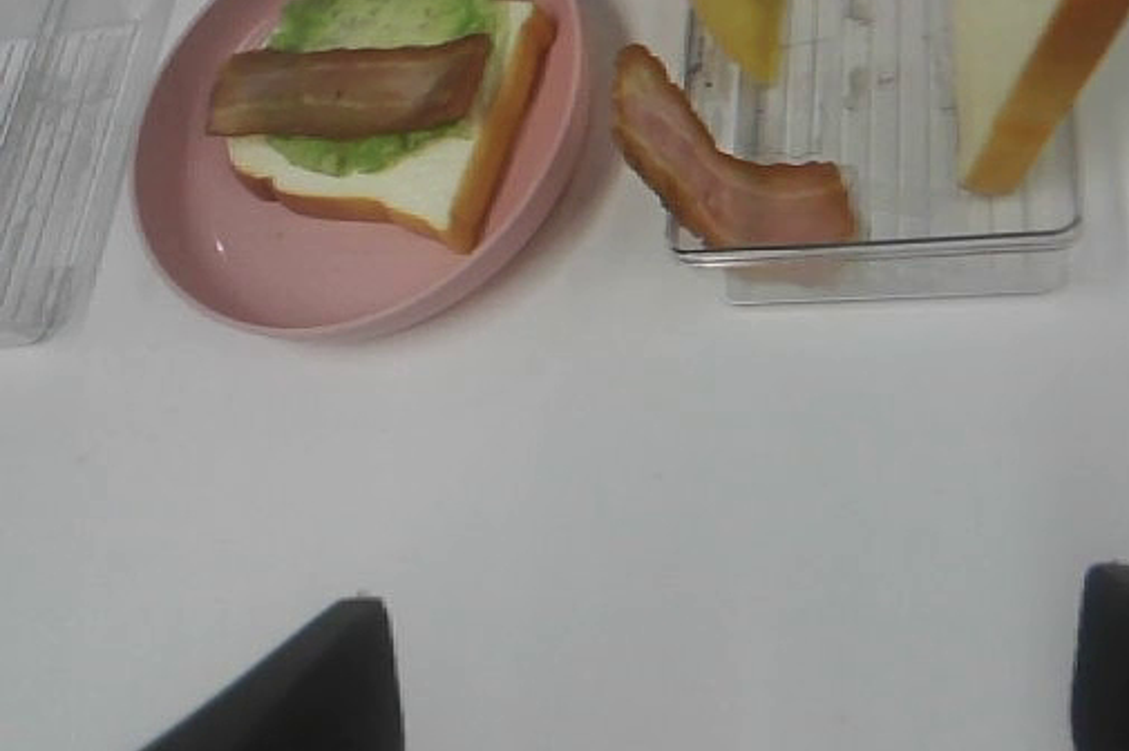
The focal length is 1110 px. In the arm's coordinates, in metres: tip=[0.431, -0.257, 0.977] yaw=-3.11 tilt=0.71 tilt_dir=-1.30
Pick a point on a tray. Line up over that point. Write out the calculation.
Tray: at (895, 244)
Going straight down, the gripper lands at: (850, 713)
Error right in the picture ≈ 0.022 m
Error up in the picture ≈ 0.139 m
Picture right, in the arm's axes = (cos(yaw), sin(yaw)) = (cos(-3.11), sin(-3.11)) = (-1.000, -0.032)
Picture up, in the arm's axes = (-sin(yaw), cos(yaw)) = (0.032, -1.000)
Move = error right × picture right + error up × picture up = 0.022 × (-1.000, -0.032) + 0.139 × (0.032, -1.000) = (-0.018, -0.140) m
Goal = tip + move = (0.431, -0.257) + (-0.018, -0.140) = (0.413, -0.397) m
Distance to move = √((-0.018)² + (-0.140)²) = 0.141 m
Lined up before moving (within 0.02 m)? 0.141 ≥ 0.02, so no
